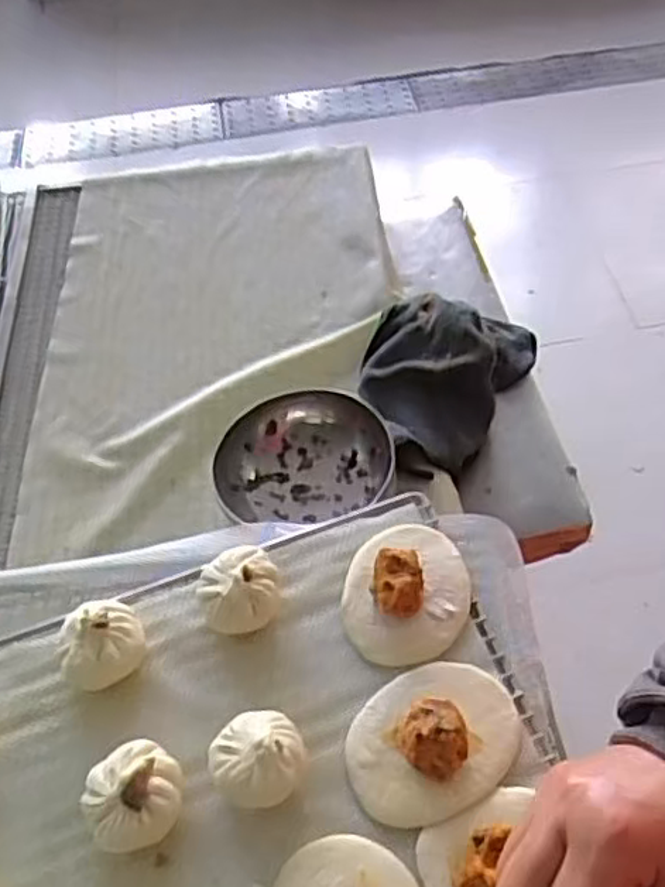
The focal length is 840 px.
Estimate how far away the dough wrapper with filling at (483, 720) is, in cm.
50.0
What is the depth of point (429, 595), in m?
0.54
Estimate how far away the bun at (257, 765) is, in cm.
48.7
